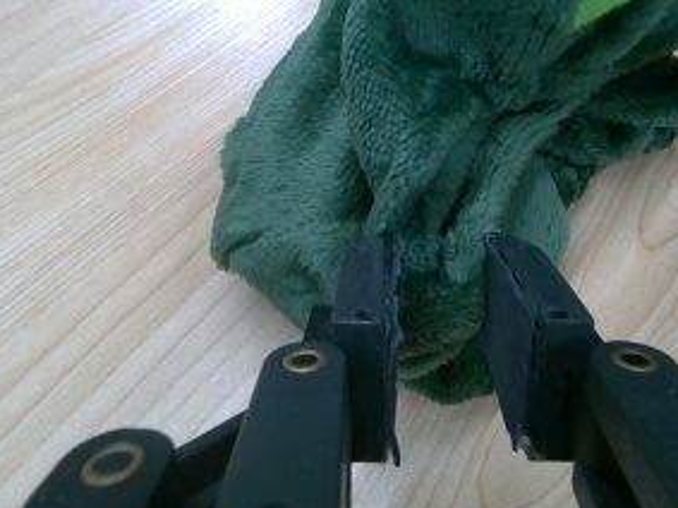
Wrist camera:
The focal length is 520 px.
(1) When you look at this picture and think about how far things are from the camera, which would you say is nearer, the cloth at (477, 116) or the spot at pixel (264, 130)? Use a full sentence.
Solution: Depth-wise, of the cloth at (477, 116) and the spot at pixel (264, 130), the nearer is the cloth at (477, 116).
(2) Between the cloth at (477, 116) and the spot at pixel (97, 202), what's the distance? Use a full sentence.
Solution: The distance from the cloth at (477, 116) to the spot at pixel (97, 202) is 14.7 cm.
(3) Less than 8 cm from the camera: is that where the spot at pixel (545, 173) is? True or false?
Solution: False.
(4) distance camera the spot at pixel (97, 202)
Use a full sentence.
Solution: Relative to the camera, the spot at pixel (97, 202) sits at a depth of 19.5 cm.
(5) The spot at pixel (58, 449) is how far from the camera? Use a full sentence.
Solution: Seen from the camera, the spot at pixel (58, 449) lies at a depth of 15.9 cm.
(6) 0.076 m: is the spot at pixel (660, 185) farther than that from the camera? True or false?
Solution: True.
